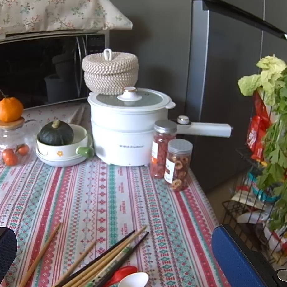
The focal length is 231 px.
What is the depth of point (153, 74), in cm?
88.5
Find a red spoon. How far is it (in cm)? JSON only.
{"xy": [123, 273], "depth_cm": 35.8}
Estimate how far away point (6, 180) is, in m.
0.593
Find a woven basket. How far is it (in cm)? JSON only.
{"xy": [110, 70], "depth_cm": 60.6}
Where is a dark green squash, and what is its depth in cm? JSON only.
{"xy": [56, 133], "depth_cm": 63.4}
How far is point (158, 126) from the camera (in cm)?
55.6
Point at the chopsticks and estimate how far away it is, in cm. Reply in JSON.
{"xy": [90, 275], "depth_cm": 35.3}
